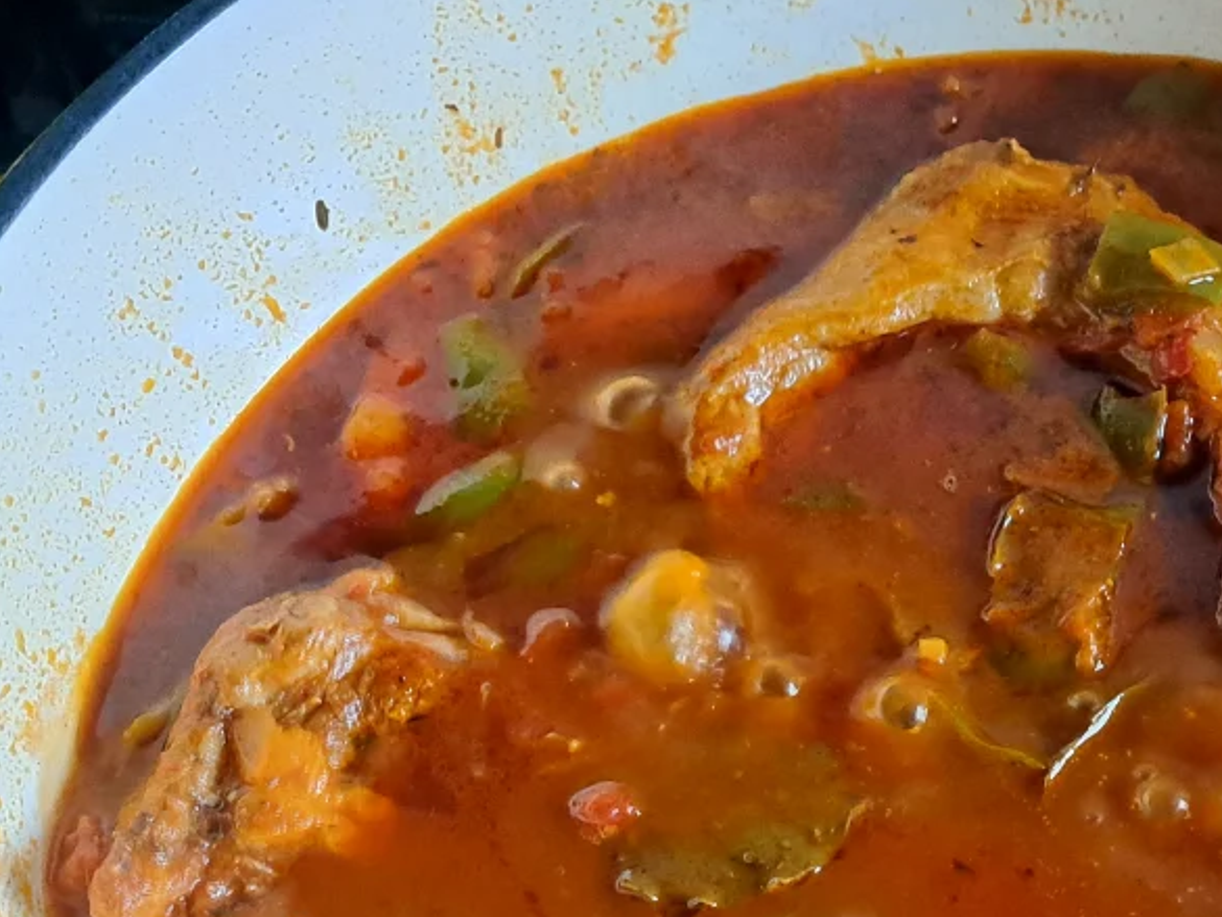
1. Could you tell me the width of the green herb leaf in sauce at 755,838?
17 mm.
2. From where this photo was taken, how far away is the green herb leaf in sauce at 755,838?
A) 426 mm B) 118 mm C) 810 mm D) 224 mm
A
